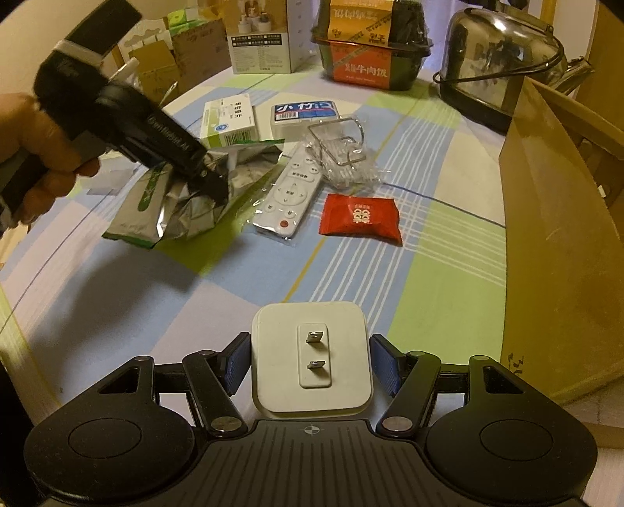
**What's the camera depth reading for the spot at pixel (133, 134) in cm?**
15 centimeters.

**Depth estimate for the spot at pixel (561, 261), please. I need it in cm.**
12 centimeters.

**If you stretched a string from the spot at pixel (561, 261) straight to the spot at pixel (339, 334), how long would it be in cm?**
14 centimeters.

**Let me know the depth of the spot at pixel (232, 129). I need it in cm.**
32 centimeters.

**Give me the range from the camera to the spot at pixel (339, 334). I need it in cm.**
12 centimeters.

**Identify whichever of the spot at pixel (443, 211) and the spot at pixel (457, 84) lies farther from the camera.**
The spot at pixel (457, 84).

